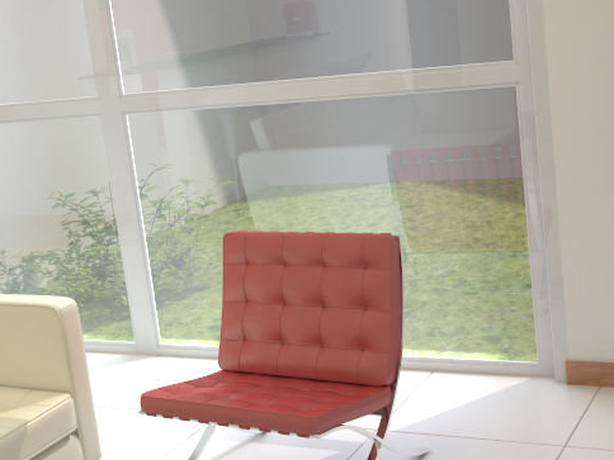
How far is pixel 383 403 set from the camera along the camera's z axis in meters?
3.72

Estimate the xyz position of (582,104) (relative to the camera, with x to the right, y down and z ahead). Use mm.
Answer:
(1014, -464, 4210)

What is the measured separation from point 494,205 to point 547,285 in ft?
1.23

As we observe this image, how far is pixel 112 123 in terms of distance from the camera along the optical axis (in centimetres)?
522

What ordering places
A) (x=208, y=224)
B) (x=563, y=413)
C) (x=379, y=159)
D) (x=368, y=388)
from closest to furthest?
(x=368, y=388), (x=563, y=413), (x=379, y=159), (x=208, y=224)

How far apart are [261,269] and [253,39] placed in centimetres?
125

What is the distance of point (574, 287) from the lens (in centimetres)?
440

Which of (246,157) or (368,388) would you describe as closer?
(368,388)

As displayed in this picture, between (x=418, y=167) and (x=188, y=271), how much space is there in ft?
4.16

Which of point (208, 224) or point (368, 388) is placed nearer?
point (368, 388)

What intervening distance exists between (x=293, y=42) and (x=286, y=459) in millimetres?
1749

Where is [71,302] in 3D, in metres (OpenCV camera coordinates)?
(-0.79, 0.24, 3.71)

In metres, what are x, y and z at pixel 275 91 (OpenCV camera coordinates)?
(-0.13, -0.59, 4.81)

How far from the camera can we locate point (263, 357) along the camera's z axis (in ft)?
13.0

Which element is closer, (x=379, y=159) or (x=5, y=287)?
(x=379, y=159)

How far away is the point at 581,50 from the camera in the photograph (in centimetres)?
417

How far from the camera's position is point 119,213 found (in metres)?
5.32

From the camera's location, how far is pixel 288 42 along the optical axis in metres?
4.74

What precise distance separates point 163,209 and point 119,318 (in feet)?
2.12

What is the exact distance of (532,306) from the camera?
455 centimetres

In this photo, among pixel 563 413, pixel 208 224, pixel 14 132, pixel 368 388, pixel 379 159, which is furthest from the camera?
pixel 14 132

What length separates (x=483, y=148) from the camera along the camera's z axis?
14.7 feet

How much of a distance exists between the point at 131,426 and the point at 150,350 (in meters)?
0.92
